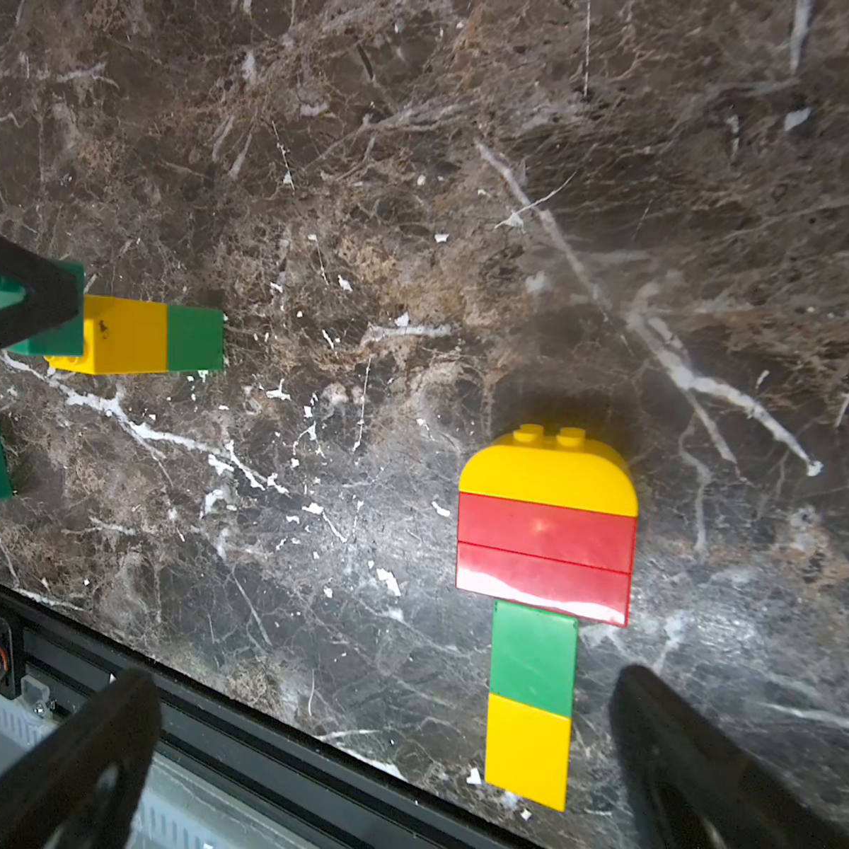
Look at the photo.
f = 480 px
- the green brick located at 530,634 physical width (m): 0.031
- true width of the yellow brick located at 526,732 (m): 0.032
